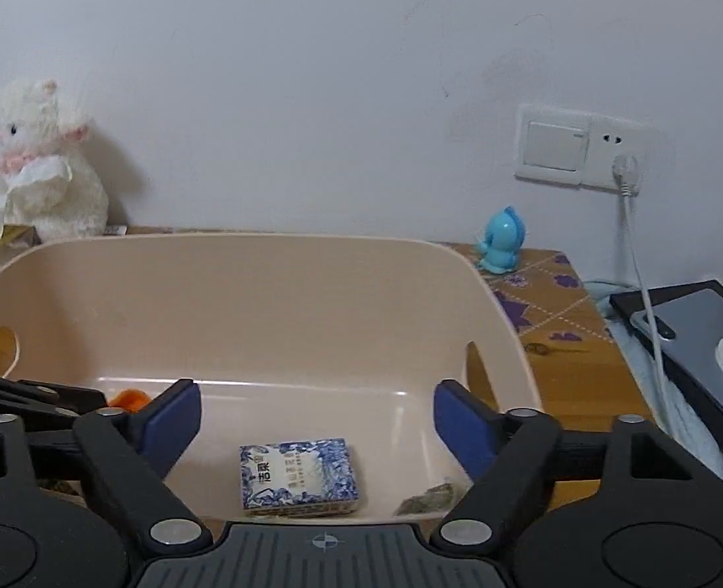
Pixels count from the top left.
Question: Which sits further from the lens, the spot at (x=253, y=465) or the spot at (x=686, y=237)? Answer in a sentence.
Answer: Depth comparison of the spot at (x=686, y=237) and the spot at (x=253, y=465): the farther is the spot at (x=686, y=237).

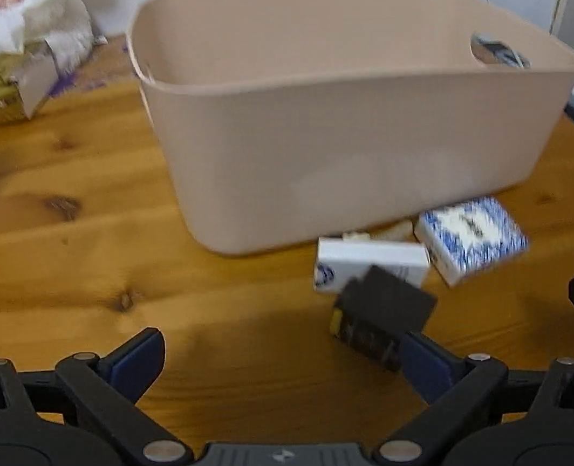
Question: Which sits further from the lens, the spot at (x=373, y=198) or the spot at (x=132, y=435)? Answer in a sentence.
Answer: Depth comparison of the spot at (x=132, y=435) and the spot at (x=373, y=198): the farther is the spot at (x=373, y=198).

